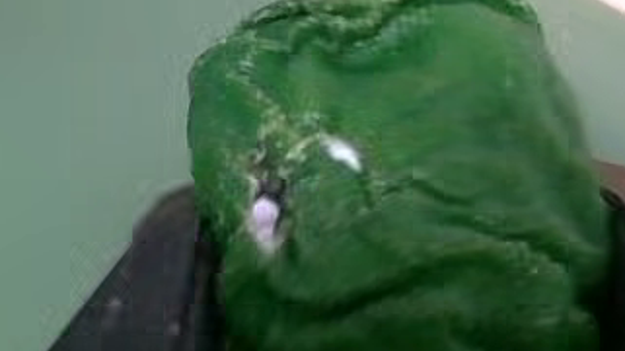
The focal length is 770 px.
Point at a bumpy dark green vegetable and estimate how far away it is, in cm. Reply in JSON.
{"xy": [394, 178], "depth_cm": 6.5}
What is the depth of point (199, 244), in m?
0.074
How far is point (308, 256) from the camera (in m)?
0.065
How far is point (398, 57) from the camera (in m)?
0.074
